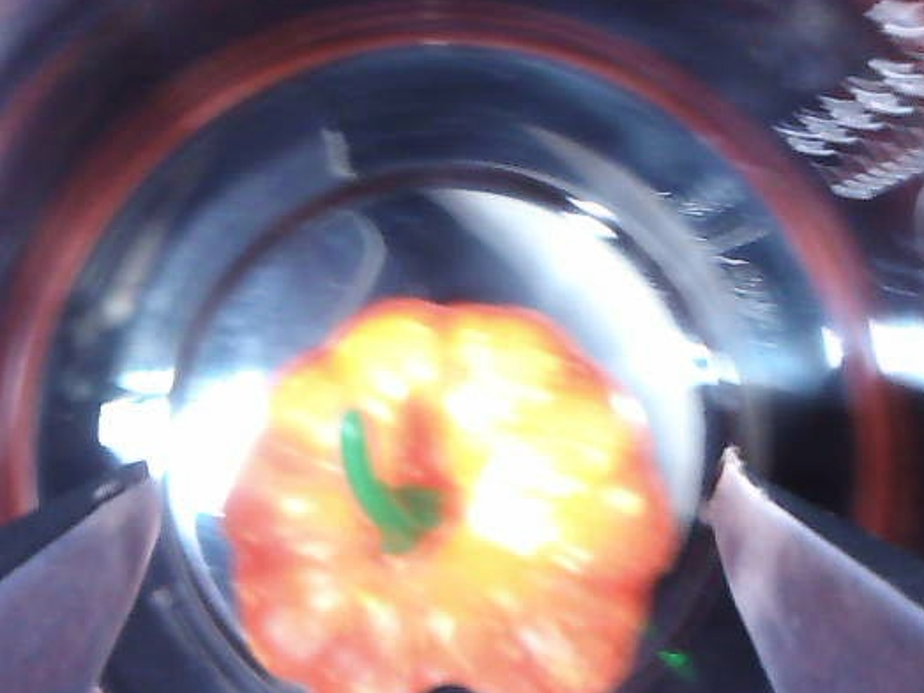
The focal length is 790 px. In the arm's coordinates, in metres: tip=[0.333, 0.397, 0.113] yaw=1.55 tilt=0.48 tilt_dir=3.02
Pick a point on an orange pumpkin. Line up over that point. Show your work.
Orange pumpkin: at (460, 543)
Spot straight below the gripper: (437, 480)
Offset right in the picture ≈ 0.003 m
Offset up in the picture ≈ -0.008 m
Picture right, in the arm's axes = (cos(yaw), sin(yaw)) = (cos(1.55), sin(1.55)) = (0.021, 1.000)
Picture up, in the arm's axes = (-sin(yaw), cos(yaw)) = (-1.000, 0.021)
Move = offset right · picture right + offset up · picture up = 0.003 · (0.021, 1.000) + (-0.008) · (-1.000, 0.021) = (0.008, 0.003) m
Target = tip + move = (0.333, 0.397) + (0.008, 0.003) = (0.341, 0.400) m
Length of the move = √(0.008² + 0.003²) = 0.009 m
Lined up before moving (within 0.02 m)? 0.009 < 0.02, so yes
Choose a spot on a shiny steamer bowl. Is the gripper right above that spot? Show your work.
Shiny steamer bowl: at (778, 117)
Spot straight below the gripper: (437, 480)
Offset right in the picture ≈ 0.066 m
Offset up in the picture ≈ 0.069 m
Picture right, in the arm's axes = (cos(yaw), sin(yaw)) = (cos(1.55), sin(1.55)) = (0.021, 1.000)
Picture up, in the arm's axes = (-sin(yaw), cos(yaw)) = (-1.000, 0.021)
Move = offset right · picture right + offset up · picture up = 0.066 · (0.021, 1.000) + 0.069 · (-1.000, 0.021) = (-0.068, 0.067) m
Target = tip + move = (0.333, 0.397) + (-0.068, 0.067) = (0.265, 0.464) m
Length of the move = √((-0.068)² + 0.067²) = 0.095 m
Lined up (within 0.02 m)? 0.095 ≥ 0.02, so no
